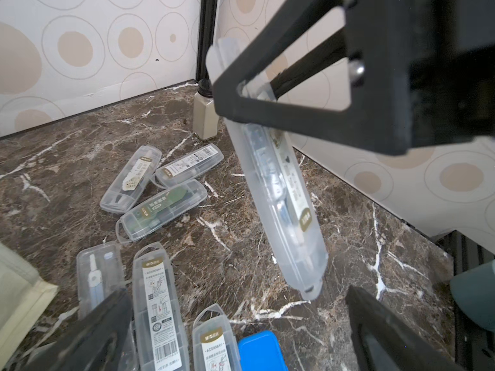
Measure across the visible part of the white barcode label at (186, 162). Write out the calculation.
True size: about 10.5 cm
Opposite edges: (165, 173), (215, 148)
Size in pixels = sqrt((215 - 165)^2 + (173 - 148)^2) = 56 px
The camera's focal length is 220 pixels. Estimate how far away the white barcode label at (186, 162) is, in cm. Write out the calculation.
Distance = focal length * true size / size in pixels = 220 * 10.5 / 56 = 41.2 cm
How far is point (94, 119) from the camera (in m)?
0.431
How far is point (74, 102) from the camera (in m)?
0.450
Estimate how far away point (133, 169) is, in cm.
35.0
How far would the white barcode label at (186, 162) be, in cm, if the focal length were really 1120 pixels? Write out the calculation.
Distance = focal length * true size / size in pixels = 1120 * 10.5 / 56 = 210.0 cm
